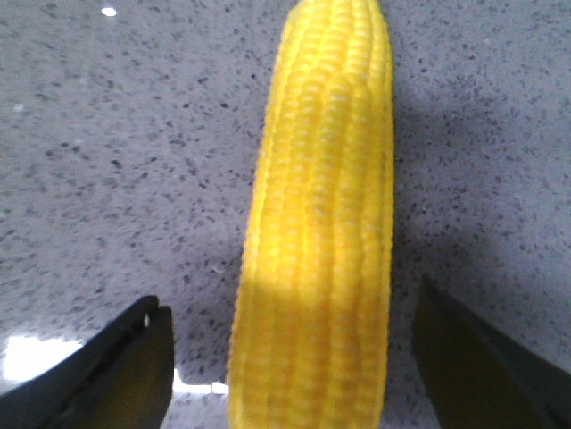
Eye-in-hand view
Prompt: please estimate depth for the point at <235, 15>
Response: 19.5cm, roughly.

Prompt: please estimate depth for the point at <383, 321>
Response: 13.8cm, roughly.

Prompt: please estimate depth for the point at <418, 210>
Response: 18.4cm, roughly.

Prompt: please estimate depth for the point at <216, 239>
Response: 18.0cm, roughly.

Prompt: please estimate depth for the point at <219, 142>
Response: 18.6cm, roughly.

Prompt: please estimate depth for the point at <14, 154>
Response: 18.3cm, roughly.

